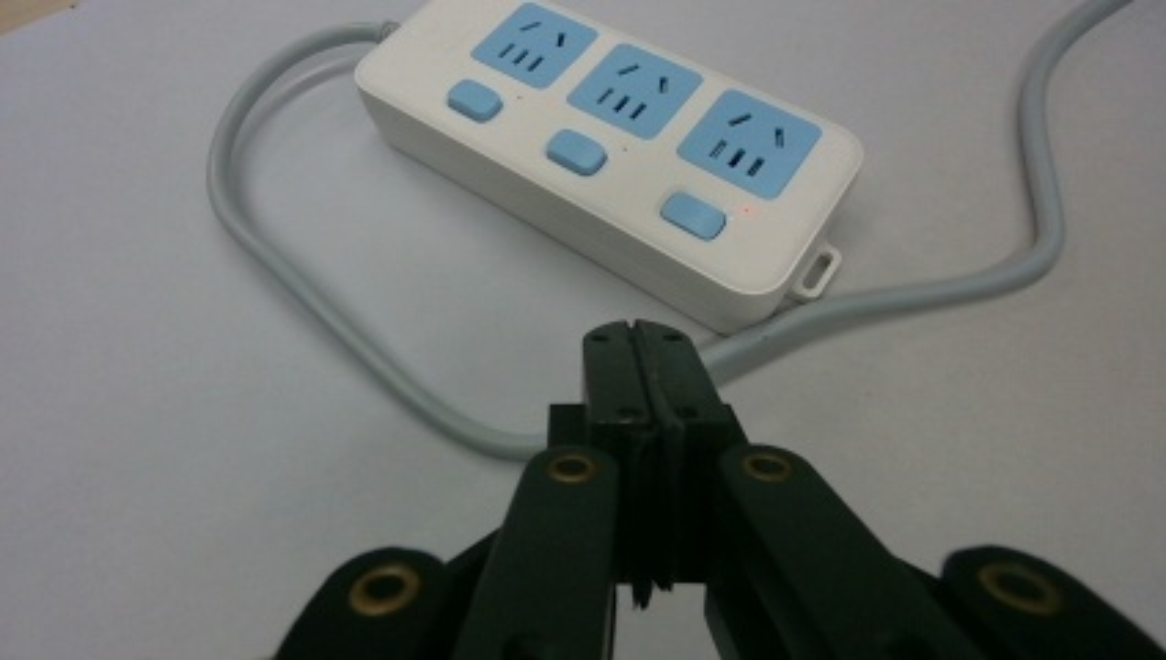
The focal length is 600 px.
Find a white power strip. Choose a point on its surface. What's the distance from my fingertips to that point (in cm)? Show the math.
Where the fingertips would meet: pixel (637, 364), depth ≈ 11.2 cm
White power strip: pixel (686, 177), depth ≈ 17.8 cm
Forward = object depth - fingertip depth = 17.8 - 11.2 = 6.6 cm
Right of the fingertips ≈ 2.1 cm
Down from the fingertips ≈ -5.2 cm
Straight-line distance = √(forward² + right² + down²) = √(6.6² + 2.1² + (-5.2)²) = 8.7 cm
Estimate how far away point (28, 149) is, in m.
0.239
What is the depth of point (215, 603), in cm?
15.9
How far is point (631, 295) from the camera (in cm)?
19.4
